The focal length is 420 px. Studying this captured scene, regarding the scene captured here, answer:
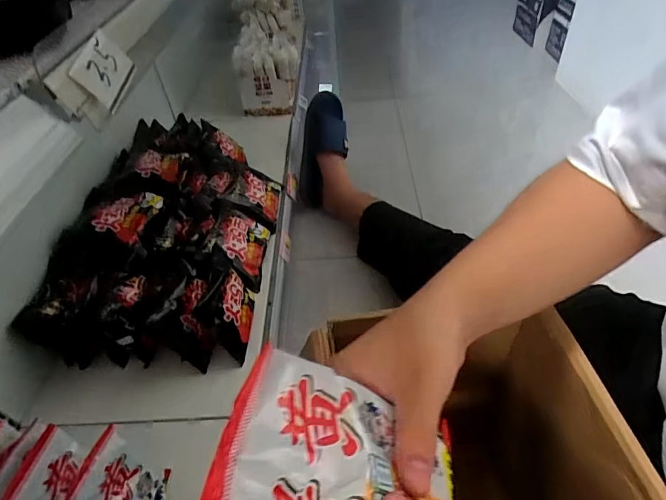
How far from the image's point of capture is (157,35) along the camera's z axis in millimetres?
1098

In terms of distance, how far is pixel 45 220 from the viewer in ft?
2.148

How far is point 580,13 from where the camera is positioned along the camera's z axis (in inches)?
56.89

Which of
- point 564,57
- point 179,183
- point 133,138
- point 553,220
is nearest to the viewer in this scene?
point 553,220

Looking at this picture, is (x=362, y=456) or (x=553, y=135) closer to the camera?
(x=362, y=456)

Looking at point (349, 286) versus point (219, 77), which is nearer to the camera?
point (349, 286)

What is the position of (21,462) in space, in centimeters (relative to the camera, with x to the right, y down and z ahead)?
(-33.7, 23.0, 47.5)

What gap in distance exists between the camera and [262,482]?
21.1cm

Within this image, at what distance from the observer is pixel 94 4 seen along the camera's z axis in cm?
38.5

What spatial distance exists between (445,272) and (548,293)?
104 mm

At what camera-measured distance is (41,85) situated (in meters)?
0.272

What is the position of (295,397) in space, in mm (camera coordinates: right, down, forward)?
(-21, 85, 248)

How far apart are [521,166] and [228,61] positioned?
123.4cm

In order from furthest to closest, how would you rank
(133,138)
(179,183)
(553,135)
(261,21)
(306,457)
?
(553,135), (261,21), (133,138), (179,183), (306,457)

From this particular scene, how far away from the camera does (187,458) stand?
580 mm

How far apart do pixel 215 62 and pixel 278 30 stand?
23.5 cm

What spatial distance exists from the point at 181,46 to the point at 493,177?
1.226 metres

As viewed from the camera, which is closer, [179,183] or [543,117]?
[179,183]

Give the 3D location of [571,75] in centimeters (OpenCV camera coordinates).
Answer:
(95.0, -69.7, 162.6)

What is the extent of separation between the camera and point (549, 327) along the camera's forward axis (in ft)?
1.312

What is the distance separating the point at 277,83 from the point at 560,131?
1.256m

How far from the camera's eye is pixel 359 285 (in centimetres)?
101.0

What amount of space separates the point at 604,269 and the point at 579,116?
5.533ft
